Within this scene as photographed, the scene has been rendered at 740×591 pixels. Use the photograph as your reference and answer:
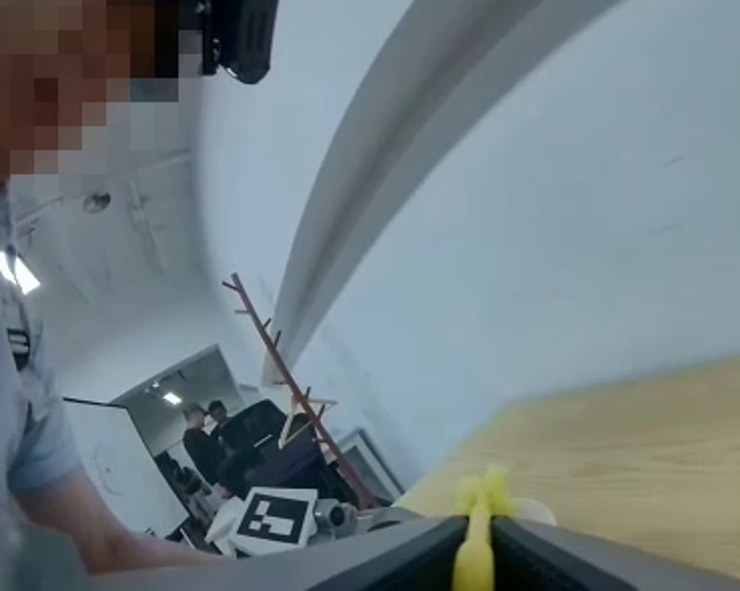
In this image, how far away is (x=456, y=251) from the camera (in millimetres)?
690

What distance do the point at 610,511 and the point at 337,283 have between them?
3.732 feet

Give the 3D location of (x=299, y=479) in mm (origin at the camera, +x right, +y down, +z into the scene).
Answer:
(-421, 919, 1450)

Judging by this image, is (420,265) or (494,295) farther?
(420,265)

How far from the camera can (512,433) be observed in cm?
48.9

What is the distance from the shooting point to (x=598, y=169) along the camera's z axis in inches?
15.21

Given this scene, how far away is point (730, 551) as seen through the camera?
57 millimetres

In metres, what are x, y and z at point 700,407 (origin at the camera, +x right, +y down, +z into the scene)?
(0.398, 0.119, 0.207)

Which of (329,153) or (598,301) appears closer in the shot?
(598,301)

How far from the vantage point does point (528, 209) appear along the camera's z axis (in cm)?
51.1

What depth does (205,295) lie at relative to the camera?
368.2cm

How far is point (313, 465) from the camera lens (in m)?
1.491

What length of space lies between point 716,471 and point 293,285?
4.659 ft

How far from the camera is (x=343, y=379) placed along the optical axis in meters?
1.582

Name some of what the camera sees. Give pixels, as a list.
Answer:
- brush (476, 553)

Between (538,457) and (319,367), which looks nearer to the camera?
(538,457)

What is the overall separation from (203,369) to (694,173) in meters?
4.230

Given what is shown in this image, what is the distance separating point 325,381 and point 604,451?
66.94 inches
